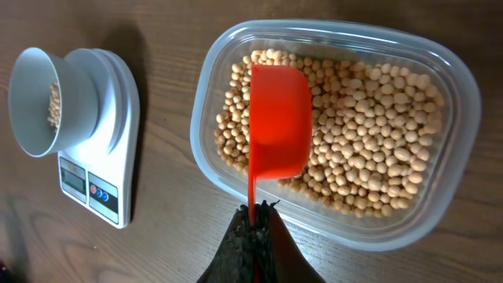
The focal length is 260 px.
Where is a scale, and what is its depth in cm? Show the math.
Location: (95, 162)
Opposite edges: (92, 212), (104, 50)
Size in the image = sqrt((104 - 92)^2 + (212 - 50)^2) = 162 px
Actual size ≈ 22.0 cm
Depth = focal length * actual size / size in the image = 260 * 22.0 / 162 = 35.3 cm
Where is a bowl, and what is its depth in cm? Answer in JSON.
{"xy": [41, 69], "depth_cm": 30.5}
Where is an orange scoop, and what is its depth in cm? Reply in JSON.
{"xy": [280, 97], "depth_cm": 11.3}
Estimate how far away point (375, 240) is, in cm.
13.6
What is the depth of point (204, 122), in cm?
19.0
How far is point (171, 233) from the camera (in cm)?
30.7
